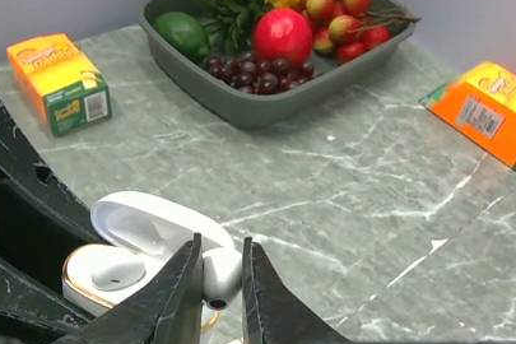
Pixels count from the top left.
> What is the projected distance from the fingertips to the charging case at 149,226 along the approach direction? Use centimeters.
2.1 cm
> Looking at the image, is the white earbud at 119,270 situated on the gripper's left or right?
left
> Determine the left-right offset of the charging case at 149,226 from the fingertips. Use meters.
left by 0.026 m
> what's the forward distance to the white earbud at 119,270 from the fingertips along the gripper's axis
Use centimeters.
0.5 cm
